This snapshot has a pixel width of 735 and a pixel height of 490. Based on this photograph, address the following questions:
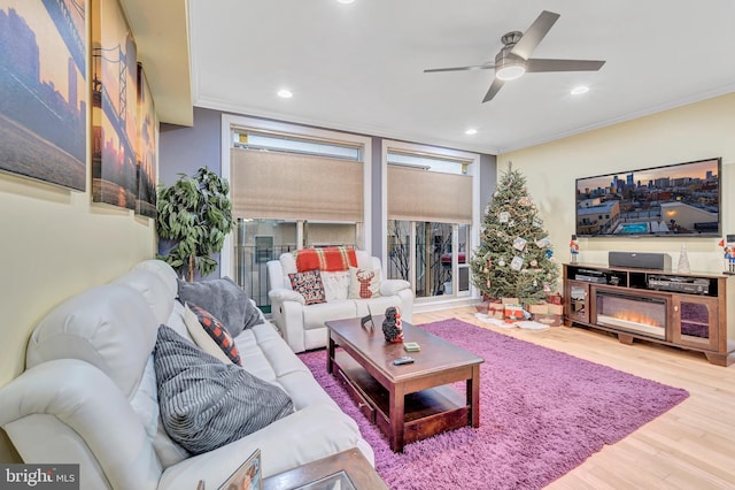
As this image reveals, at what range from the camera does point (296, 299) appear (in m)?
3.24

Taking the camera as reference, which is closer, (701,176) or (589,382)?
(589,382)

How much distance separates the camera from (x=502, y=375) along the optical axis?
266 centimetres

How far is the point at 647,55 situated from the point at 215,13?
3.37 meters

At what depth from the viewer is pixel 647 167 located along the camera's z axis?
384cm

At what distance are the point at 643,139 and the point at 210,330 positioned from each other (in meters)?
4.98

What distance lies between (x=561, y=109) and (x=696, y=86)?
3.80ft

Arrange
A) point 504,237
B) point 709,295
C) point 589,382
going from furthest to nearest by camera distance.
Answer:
point 504,237 > point 709,295 > point 589,382

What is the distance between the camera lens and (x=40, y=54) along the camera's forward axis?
0.81m

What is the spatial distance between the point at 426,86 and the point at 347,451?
3.25 meters

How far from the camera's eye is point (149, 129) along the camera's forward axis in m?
2.58

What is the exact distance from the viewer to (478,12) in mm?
2162

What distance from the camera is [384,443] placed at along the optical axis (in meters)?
1.81

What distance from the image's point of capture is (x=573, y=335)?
3.82 m

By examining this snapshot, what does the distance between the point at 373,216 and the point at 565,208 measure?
2807 millimetres

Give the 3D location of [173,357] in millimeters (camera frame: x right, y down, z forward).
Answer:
(-623, 361, 1044)

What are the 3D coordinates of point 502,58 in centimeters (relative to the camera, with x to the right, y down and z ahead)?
(101, -140, 242)

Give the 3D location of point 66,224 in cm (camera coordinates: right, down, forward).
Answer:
(-96, -6, 104)

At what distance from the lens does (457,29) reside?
2346 millimetres

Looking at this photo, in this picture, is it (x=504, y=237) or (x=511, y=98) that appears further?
(x=504, y=237)

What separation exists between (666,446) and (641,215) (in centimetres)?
296

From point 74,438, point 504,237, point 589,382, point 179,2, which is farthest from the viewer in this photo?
point 504,237

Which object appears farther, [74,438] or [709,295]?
[709,295]
